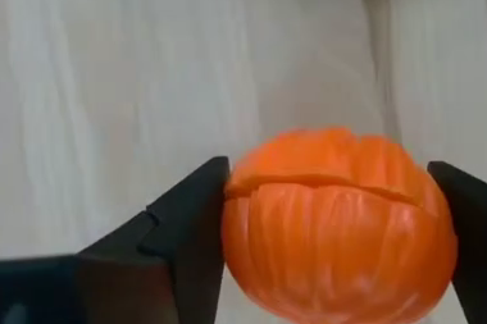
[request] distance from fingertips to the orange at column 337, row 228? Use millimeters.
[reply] 32
